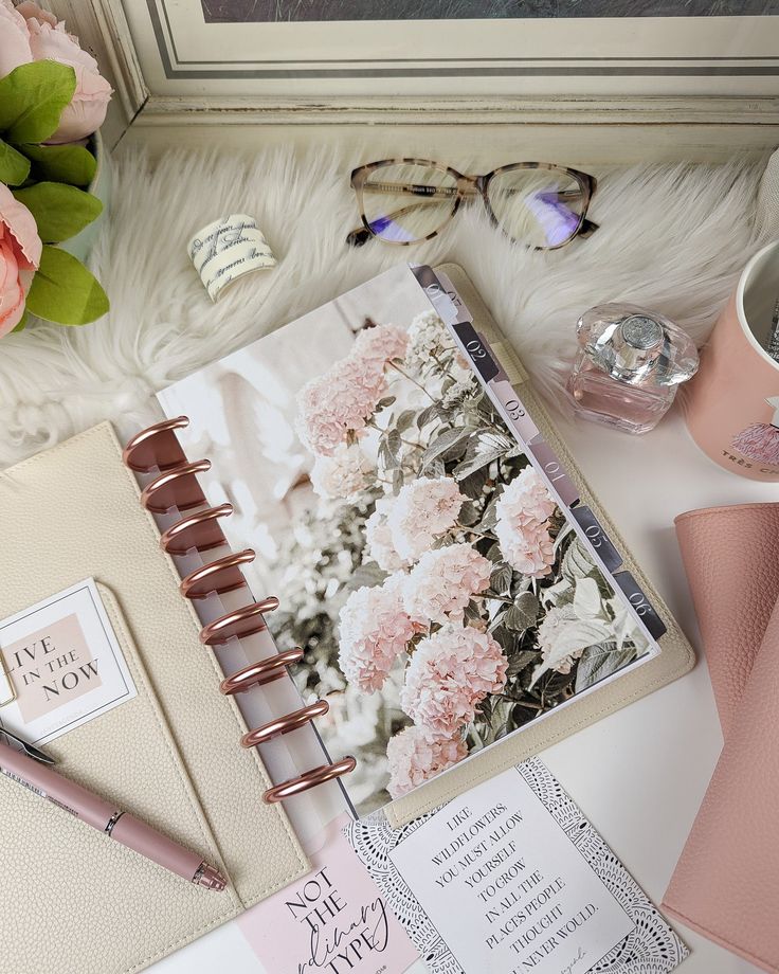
Q: Which is more close to camera, the eyeglasses or the cream leather planner cover seen at (607,691)? Return JSON.
A: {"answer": "cream leather planner cover"}
Q: Estimate the distance from the camera to the perfume bottle cap. Report lengths in mm. Roughly is fine. Return JSON.
A: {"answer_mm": 479}
Q: Say whether the perfume bottle is located less than 360 millimetres from the camera that shot this. Return JSON.
A: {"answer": false}
Q: How far is the spot at (594,753) from where the picture was taken? Report lengths in mm. Roughly is fine. Return JSON.
A: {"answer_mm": 482}
Q: In this picture, how far from the camera is the spot at (386,508)? Report lengths in mm. Roughly is fine. Return JSON.
A: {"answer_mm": 490}
Q: I'd like the distance from the camera to the hydrangea photo page. Report lengths in mm. Roughly is fine. Return JSON.
A: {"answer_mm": 484}
